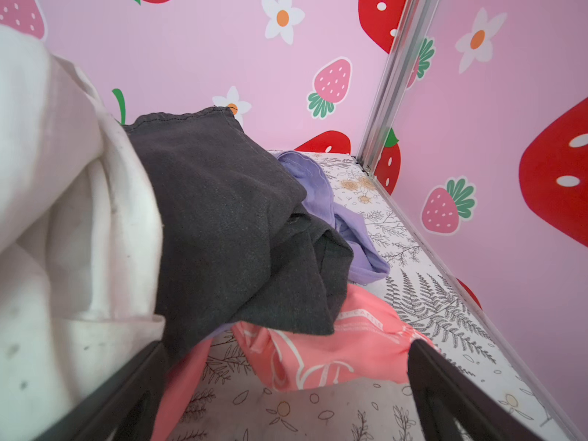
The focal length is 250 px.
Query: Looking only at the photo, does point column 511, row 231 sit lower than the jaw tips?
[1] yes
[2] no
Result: 2
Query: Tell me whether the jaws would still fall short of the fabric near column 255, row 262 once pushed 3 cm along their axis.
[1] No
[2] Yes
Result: 2
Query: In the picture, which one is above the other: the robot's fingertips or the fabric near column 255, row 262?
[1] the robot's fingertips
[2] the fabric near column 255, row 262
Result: 2
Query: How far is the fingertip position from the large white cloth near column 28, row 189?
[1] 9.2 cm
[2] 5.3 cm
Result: 1
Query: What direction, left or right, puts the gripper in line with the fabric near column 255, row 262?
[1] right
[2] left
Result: 2
